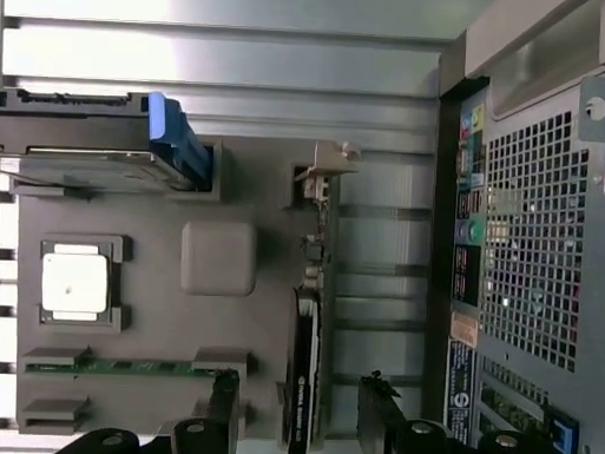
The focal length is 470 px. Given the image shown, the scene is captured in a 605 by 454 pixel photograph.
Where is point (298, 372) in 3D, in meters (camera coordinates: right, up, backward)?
(-0.002, -0.078, -0.247)

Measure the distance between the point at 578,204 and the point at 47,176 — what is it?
24.5 cm

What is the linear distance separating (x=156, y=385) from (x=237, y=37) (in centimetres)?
24.8

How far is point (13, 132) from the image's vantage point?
0.163 m

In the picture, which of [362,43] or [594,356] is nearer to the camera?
[594,356]

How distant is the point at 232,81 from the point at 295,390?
210 millimetres

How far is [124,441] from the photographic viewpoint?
0.298 ft

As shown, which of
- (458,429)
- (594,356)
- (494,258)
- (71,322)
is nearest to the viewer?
(594,356)

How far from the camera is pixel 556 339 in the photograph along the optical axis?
8.09 inches

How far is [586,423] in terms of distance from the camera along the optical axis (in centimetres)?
18.2

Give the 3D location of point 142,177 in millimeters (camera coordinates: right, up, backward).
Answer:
(-79, 24, -226)

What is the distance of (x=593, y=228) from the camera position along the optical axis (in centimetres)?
18.7

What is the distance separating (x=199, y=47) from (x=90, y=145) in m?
0.185

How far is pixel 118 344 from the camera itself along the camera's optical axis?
1.017 feet

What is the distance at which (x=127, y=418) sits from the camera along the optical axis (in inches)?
12.22

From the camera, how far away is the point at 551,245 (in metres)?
0.215

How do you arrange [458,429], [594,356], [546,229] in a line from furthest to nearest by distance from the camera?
1. [458,429]
2. [546,229]
3. [594,356]

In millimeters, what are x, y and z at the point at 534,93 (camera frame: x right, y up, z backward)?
(117, 67, -242)

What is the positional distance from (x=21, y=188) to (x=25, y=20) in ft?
0.431

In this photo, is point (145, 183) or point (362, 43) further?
point (362, 43)

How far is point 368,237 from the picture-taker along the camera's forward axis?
13.08 inches

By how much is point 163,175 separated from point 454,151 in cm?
19.8

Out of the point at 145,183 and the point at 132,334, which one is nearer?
the point at 145,183
